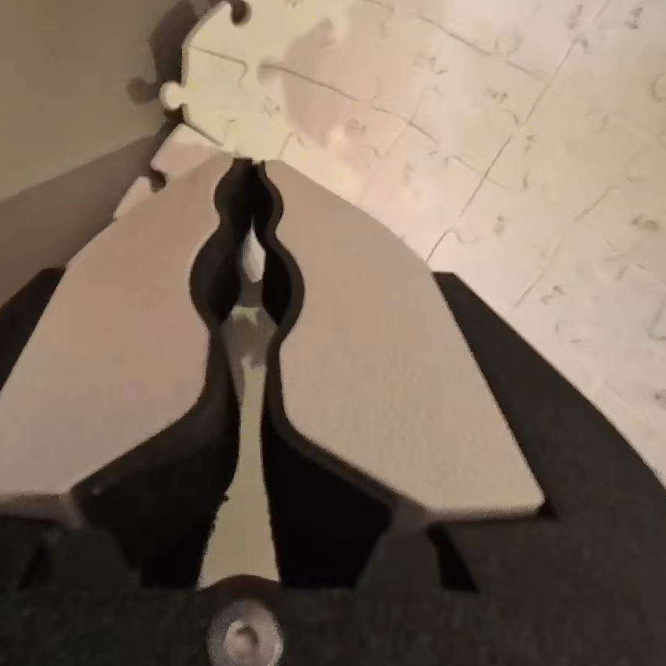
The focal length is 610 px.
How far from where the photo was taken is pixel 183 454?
7.0cm

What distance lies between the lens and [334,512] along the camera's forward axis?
0.075 m

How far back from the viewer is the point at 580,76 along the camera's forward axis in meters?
0.134

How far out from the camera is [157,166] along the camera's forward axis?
12.6cm

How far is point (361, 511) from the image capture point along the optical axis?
0.072 meters

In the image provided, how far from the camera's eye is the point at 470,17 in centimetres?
13.4

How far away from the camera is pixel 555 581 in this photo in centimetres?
6.6

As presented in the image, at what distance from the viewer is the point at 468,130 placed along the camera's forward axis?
0.144m
